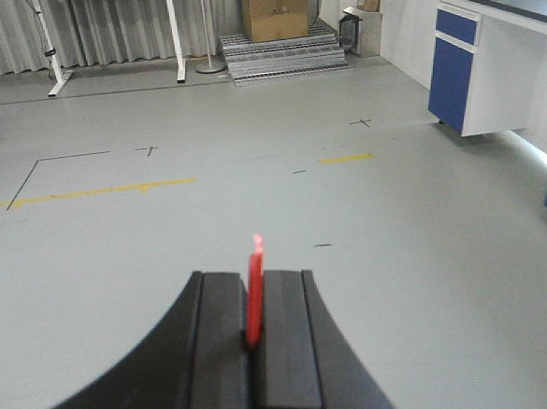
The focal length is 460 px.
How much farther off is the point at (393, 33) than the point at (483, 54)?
1.52m behind.
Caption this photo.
A gripper holds a thin red object above a marked grey floor.
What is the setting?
It is an indoor room, perhaps a lab or workshop, with a smooth grey floor.
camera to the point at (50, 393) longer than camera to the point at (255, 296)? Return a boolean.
true
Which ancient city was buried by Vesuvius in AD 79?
Pompeii
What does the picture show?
Dark gripper fingers with a slim red item between them face an open floor, with a cardboard box, metal steps and a white and blue cabinet further back.
